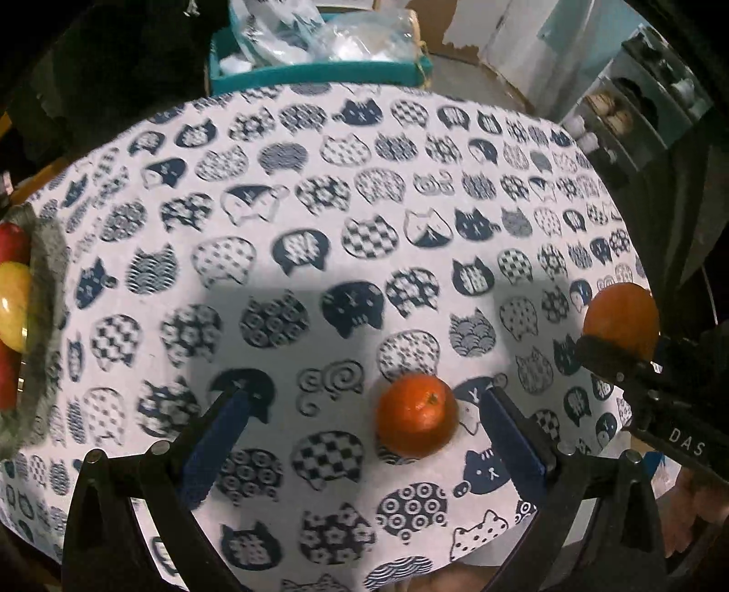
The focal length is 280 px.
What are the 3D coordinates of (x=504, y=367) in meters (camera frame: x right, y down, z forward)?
(0.102, 0.043, 0.180)

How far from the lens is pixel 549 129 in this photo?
278mm

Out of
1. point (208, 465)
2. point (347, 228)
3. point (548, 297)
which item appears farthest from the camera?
point (548, 297)

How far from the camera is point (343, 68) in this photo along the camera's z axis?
291mm

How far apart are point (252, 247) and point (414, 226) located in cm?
12.0

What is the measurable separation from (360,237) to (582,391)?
229 millimetres

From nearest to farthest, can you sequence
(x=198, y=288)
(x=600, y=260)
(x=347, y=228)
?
(x=198, y=288) < (x=347, y=228) < (x=600, y=260)

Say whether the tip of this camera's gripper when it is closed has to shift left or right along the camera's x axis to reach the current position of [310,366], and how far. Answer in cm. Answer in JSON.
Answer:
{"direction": "left", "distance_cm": 3.0}

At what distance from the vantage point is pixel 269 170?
0.190m

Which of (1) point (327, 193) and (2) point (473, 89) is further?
(2) point (473, 89)

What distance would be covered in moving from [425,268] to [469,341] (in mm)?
61

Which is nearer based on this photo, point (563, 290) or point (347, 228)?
point (347, 228)

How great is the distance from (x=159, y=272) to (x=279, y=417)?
0.119 meters

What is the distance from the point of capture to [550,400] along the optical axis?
0.171m

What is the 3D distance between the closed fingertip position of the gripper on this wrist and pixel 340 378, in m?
0.034

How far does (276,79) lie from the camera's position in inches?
10.78

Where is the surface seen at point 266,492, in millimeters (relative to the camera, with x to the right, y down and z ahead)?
(-54, 104, 125)

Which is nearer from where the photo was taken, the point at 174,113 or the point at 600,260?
the point at 174,113

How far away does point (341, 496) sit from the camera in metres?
0.130

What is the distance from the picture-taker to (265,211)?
7.15 inches

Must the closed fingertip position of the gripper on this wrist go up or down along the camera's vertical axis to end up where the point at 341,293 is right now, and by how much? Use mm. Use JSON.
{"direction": "up", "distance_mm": 44}

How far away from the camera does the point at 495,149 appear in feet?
0.822

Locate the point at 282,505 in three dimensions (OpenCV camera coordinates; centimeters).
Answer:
(-4.5, 11.1, 12.3)

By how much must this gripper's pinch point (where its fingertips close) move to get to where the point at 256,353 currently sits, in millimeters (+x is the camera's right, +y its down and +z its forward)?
(-61, -8, 22)

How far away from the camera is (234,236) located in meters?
0.170

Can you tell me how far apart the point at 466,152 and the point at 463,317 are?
6.94 inches

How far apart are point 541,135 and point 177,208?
16.93 inches
